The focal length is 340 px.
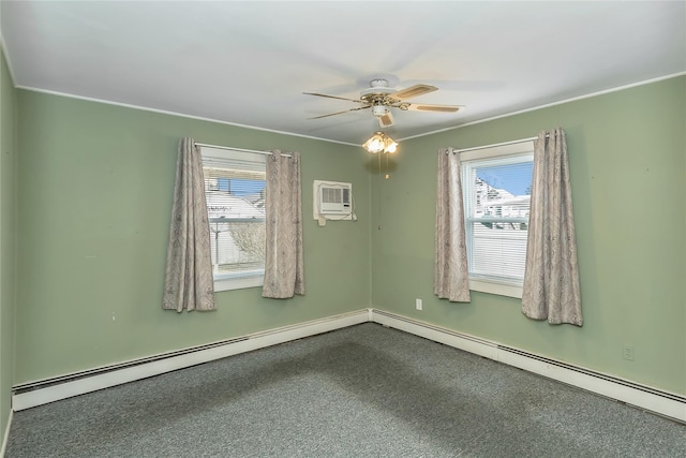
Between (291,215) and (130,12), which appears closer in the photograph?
(130,12)

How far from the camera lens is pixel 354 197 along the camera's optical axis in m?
4.66

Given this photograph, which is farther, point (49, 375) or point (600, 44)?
point (49, 375)

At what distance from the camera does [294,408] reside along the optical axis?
2.58 metres

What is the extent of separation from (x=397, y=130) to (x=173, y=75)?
240cm

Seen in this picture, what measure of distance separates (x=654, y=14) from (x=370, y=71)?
1527 millimetres

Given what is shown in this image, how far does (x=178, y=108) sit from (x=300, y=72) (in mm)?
1474

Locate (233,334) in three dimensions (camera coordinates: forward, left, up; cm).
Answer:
(368, 119, -113)

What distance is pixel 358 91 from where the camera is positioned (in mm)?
2750

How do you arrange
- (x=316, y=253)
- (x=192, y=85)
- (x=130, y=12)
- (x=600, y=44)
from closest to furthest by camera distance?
(x=130, y=12)
(x=600, y=44)
(x=192, y=85)
(x=316, y=253)

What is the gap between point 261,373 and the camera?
3.18 metres

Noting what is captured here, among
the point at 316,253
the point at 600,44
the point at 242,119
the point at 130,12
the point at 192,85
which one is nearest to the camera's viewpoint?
the point at 130,12

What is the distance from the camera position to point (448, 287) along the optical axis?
3742mm

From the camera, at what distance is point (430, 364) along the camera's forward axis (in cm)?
337

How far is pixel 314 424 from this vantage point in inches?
93.8

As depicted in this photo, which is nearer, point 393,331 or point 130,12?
point 130,12

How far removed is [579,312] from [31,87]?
474cm

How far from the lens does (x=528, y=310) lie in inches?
122

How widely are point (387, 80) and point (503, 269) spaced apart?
7.36 ft

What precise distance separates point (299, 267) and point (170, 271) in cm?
134

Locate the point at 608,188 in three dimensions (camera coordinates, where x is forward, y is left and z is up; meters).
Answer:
(2.78, -2.16, 0.33)

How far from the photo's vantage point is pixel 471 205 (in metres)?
3.72

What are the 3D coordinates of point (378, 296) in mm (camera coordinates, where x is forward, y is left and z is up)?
(4754, -501, -942)
